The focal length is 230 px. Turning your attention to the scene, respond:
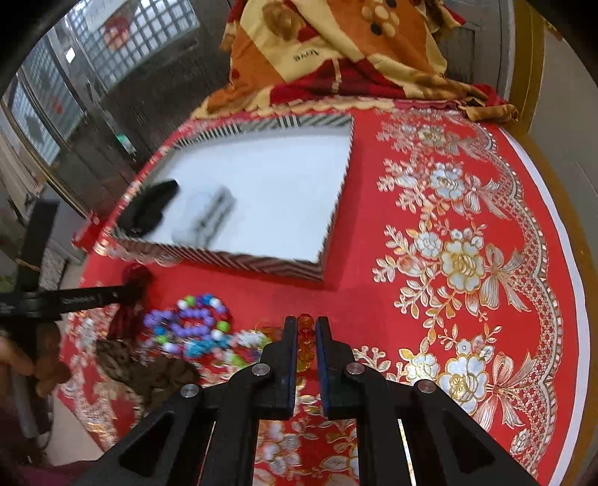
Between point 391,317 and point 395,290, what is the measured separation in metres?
0.023

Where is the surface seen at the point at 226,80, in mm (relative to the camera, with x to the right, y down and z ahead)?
(-262, -650, 583)

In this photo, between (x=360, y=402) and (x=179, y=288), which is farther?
(x=179, y=288)

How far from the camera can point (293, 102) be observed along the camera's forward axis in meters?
0.377

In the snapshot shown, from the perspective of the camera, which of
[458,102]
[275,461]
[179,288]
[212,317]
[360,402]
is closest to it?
[360,402]

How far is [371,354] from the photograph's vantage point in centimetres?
15.9

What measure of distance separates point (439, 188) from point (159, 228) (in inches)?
14.36

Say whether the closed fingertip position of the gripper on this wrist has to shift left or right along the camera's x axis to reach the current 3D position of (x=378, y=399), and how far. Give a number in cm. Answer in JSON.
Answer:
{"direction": "right", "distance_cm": 2.2}

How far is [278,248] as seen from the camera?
0.713 feet

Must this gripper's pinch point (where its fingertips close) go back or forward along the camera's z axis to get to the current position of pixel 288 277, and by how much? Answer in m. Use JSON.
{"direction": "forward", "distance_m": 0.074}

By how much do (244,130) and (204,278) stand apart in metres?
0.245

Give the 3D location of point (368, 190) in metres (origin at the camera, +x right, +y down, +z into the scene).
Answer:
(0.073, -0.081, 0.234)

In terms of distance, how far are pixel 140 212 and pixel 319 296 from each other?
0.265 metres

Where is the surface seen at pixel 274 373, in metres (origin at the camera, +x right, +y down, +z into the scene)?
(-0.010, 0.039, 0.076)

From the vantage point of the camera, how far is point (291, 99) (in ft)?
1.241

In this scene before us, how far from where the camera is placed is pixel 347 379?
0.236 ft

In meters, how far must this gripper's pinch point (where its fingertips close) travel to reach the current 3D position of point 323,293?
0.065

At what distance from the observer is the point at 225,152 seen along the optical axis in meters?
0.332

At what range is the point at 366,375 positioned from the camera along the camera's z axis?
0.232 feet

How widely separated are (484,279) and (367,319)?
11.9 cm

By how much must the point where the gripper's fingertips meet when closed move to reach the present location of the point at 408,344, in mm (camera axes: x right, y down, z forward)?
(80, 24, 26)

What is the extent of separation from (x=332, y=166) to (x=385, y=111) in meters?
0.195

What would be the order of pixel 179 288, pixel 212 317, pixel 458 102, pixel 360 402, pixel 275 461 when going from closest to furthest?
pixel 360 402 → pixel 275 461 → pixel 212 317 → pixel 179 288 → pixel 458 102

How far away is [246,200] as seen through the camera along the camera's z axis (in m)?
0.259

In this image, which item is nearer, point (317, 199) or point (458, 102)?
point (317, 199)

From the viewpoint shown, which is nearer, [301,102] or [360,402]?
[360,402]

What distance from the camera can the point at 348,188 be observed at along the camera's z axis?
0.791 ft
